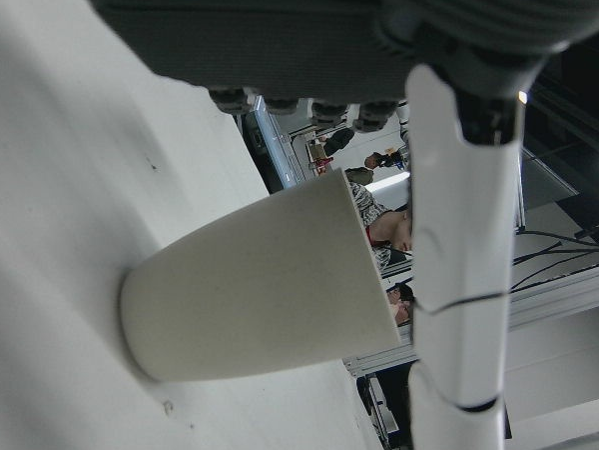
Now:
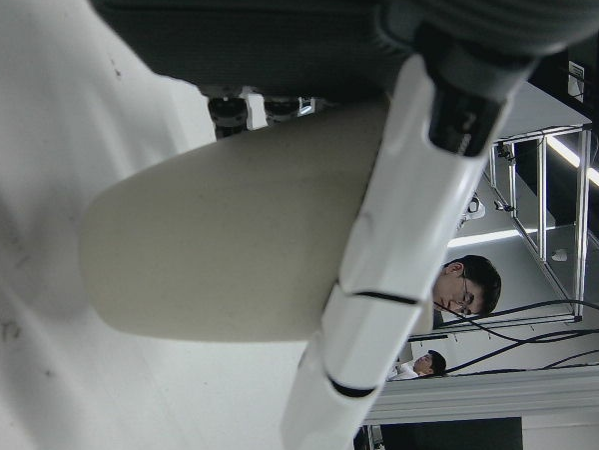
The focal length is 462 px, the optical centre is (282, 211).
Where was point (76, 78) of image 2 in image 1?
[137, 191]
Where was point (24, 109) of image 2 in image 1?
[124, 238]
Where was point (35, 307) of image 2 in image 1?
[173, 383]
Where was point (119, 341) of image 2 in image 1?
[215, 383]
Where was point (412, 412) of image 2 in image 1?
[405, 355]
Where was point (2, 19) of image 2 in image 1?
[94, 175]
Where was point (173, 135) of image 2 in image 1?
[194, 196]
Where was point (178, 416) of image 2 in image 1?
[258, 422]
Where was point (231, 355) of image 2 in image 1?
hidden
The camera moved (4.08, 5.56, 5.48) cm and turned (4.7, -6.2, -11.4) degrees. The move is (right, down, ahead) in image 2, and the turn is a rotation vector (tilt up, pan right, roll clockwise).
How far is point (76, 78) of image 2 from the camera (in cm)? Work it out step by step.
Same point in image 1: (137, 191)
Lens distortion: small
With the camera's turn undone = (137, 191) rotated by (-4.7, 6.2, 11.4) degrees = (193, 206)
Shift in y = 206 − 78 = 128 px
Pixels from centre = 206 − 211 = -5 px
Depth = (focal length × move down − pixels from centre × move ahead) / shift = (462 × 5.56 − (-5) × 5.48) / 128 = (2568.72 − (-27.4)) / 128 = 2596.12 / 128 = 20.3 cm
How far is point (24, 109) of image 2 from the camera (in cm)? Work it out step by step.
Same point in image 1: (124, 238)
Lens distortion: small
With the camera's turn undone = (124, 238) rotated by (-4.7, 6.2, 11.4) degrees = (171, 248)
Shift in x = 171 − 24 = 147 px
Pixels from centre = 171 − 282 = -111 px
Depth = (focal length × move right − pixels from centre × move ahead) / shift = (462 × 4.08 − (-111) × 5.48) / 147 = (1884.96 − (-608.28)) / 147 = 2493.24 / 147 = 17.0 cm
